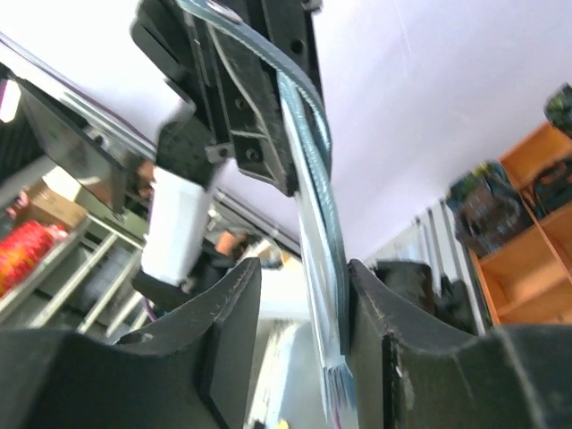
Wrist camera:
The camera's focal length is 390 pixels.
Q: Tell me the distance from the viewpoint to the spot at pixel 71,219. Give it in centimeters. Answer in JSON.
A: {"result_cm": 395.1}
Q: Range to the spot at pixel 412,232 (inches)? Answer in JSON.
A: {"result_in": 29.0}
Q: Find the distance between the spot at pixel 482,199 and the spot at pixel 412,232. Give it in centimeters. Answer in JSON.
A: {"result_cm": 23.1}
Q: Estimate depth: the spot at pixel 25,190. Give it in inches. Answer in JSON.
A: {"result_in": 152.4}
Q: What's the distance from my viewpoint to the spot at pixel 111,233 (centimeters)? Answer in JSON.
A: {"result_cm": 428.1}
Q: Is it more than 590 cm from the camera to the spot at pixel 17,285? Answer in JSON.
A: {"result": false}
